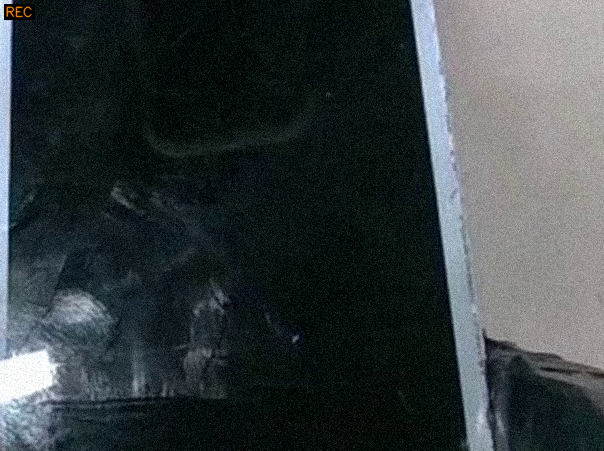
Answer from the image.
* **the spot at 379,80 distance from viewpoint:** 104 millimetres.
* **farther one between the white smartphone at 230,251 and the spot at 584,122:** The spot at 584,122.
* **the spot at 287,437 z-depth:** 88 millimetres.
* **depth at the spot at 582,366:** 92 millimetres.
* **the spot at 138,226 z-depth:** 94 millimetres.
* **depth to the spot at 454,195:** 101 millimetres.
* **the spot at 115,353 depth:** 89 millimetres.
